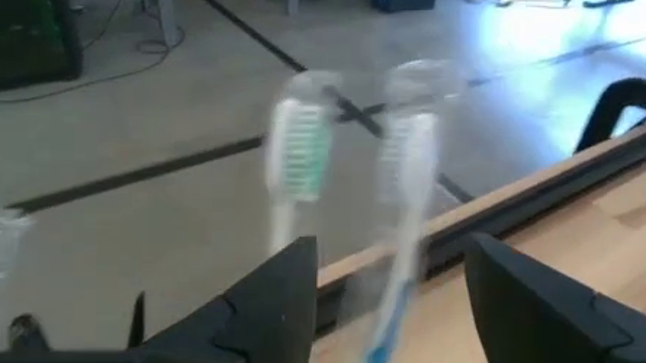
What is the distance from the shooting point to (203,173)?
6.286ft

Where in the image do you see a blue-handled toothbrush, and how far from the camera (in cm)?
(402, 259), 15.2 cm

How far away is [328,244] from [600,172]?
1237mm

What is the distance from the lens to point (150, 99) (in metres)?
2.398

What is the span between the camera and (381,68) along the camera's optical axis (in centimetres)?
278.1

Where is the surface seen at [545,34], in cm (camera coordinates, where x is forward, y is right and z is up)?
(339.6, 167.1, 110.9)

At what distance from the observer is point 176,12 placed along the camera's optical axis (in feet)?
11.248

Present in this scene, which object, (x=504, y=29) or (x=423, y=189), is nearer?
(x=423, y=189)

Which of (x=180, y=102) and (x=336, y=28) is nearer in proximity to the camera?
(x=180, y=102)

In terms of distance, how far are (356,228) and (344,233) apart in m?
0.049

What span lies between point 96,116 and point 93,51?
810mm

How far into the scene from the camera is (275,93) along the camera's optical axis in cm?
248.6

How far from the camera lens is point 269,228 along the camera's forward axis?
1.671 m

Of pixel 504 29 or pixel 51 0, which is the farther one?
pixel 504 29

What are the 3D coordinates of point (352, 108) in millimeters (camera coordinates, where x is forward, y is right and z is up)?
(2375, 149, 372)

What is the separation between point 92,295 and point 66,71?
1.610m

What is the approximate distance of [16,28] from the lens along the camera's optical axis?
92.45 inches

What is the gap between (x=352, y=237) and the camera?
64.05 inches
